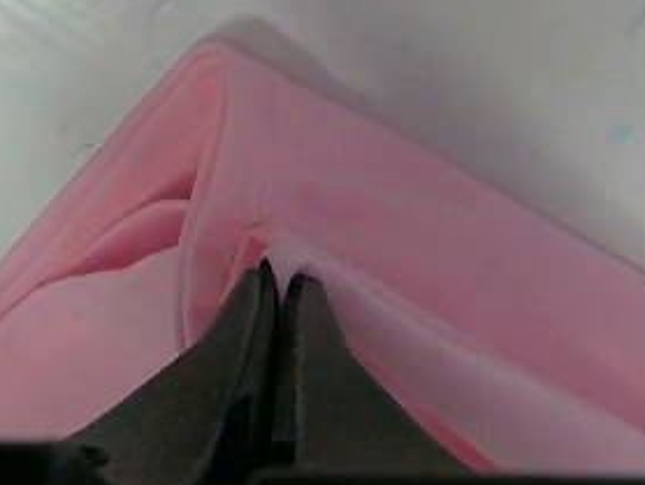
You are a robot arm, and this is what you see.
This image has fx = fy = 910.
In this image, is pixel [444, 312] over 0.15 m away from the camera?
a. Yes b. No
a
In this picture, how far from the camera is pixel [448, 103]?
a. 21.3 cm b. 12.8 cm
a
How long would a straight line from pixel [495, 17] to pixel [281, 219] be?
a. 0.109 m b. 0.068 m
b
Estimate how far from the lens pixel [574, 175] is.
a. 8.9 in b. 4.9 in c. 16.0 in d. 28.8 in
a
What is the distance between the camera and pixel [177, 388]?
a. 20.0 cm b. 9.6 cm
b
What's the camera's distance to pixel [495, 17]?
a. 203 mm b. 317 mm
a
